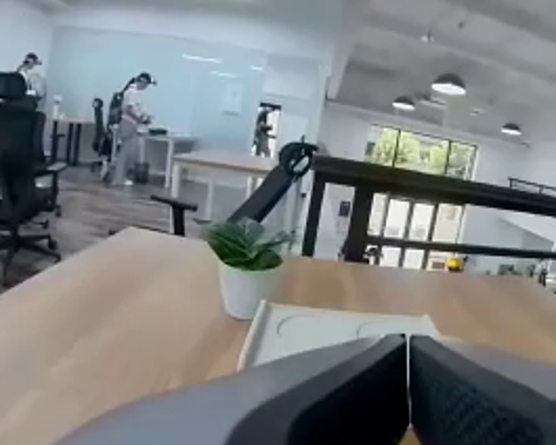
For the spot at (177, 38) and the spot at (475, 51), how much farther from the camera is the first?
Looks like 1.03 m.
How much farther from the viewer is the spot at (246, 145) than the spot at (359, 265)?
About 5.00 m further away.
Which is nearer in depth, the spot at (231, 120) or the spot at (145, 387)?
Should be the spot at (145, 387).
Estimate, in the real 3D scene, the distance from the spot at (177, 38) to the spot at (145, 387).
About 6.20 m, straight-line.
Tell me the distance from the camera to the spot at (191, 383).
The depth is 0.41 m.
